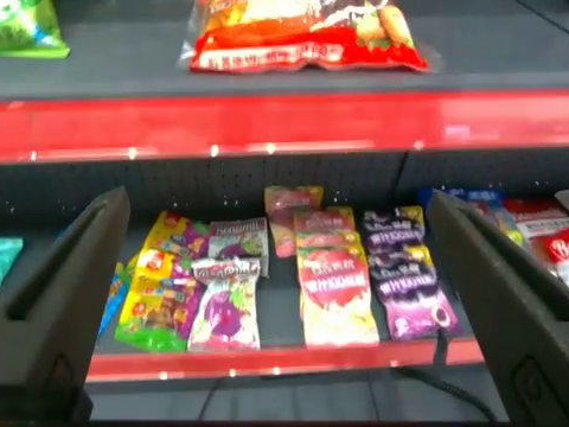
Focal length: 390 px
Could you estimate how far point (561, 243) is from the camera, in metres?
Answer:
0.704 m.
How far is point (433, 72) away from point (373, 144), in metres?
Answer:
0.071 m.
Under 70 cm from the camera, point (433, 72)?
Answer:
Yep.
